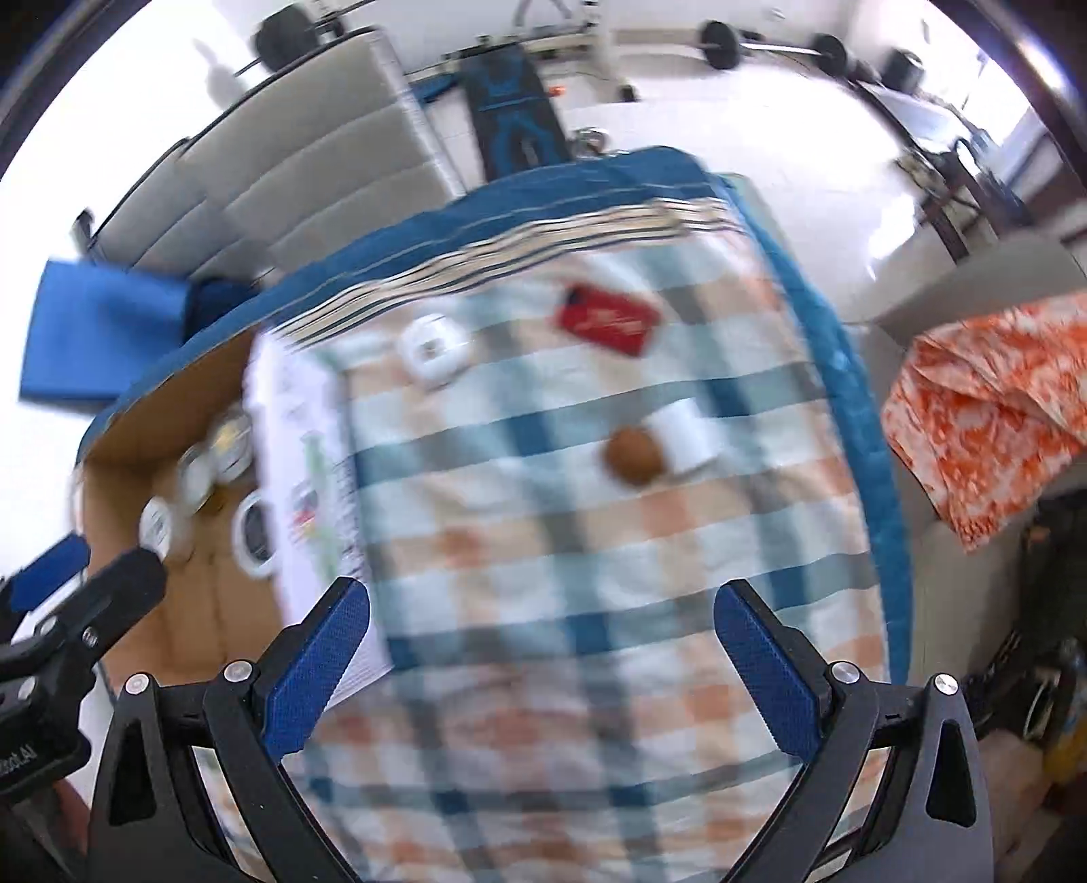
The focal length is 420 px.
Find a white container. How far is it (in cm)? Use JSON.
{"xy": [435, 354], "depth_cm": 28.9}
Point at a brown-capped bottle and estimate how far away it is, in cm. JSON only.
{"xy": [636, 457], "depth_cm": 25.4}
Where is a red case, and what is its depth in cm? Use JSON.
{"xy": [607, 320], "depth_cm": 28.0}
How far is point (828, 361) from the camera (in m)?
0.247
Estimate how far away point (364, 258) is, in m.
0.318
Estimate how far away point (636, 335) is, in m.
0.277
